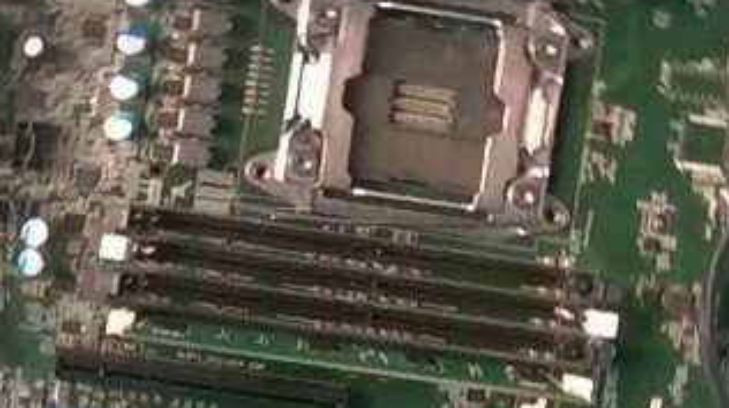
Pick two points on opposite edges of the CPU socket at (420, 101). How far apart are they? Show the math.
Actual size ≈ 8.5 cm
Endpoints: (288, 84), (556, 119)
Size in the image = sqrt((556 - 288)^2 + (119 - 84)^2) = 270 px
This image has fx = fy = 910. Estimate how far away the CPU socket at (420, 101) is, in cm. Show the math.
Depth = focal length * actual size / size in the image = 910 * 8.5 / 270 = 28.6 cm
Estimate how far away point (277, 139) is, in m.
0.29
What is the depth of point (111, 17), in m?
0.29
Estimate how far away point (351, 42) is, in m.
0.28
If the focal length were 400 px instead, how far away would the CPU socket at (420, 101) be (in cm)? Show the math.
Depth = focal length * actual size / size in the image = 400 * 8.5 / 270 = 12.6 cm
